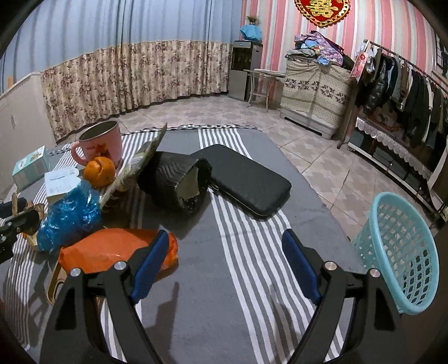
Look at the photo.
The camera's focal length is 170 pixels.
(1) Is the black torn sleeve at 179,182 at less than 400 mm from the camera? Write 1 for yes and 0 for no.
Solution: 1
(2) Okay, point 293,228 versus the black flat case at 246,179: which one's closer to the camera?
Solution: point 293,228
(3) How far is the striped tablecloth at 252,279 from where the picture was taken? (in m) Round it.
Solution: 0.15 m
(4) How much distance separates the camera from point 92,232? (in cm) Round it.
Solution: 15 cm
